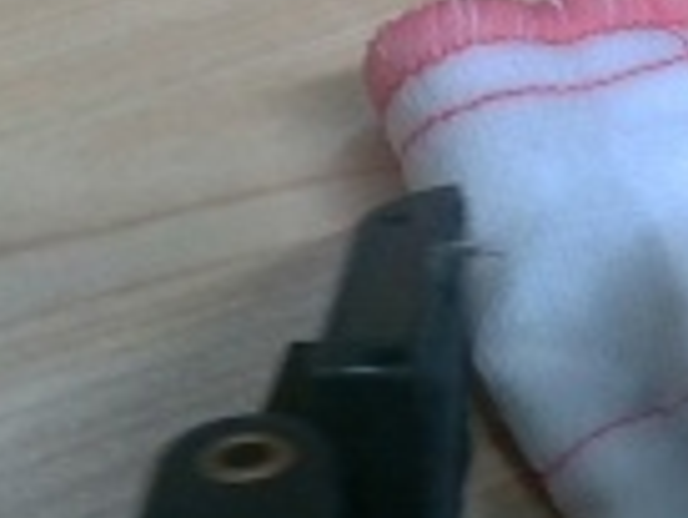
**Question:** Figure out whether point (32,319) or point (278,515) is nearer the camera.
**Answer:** Point (278,515)

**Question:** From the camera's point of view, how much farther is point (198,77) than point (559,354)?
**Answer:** 0.030 metres

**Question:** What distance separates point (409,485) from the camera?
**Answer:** 0.073 metres

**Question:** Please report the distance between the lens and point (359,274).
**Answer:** 0.084 metres

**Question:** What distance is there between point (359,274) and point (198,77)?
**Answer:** 0.048 metres

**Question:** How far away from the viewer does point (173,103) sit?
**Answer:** 0.122 metres

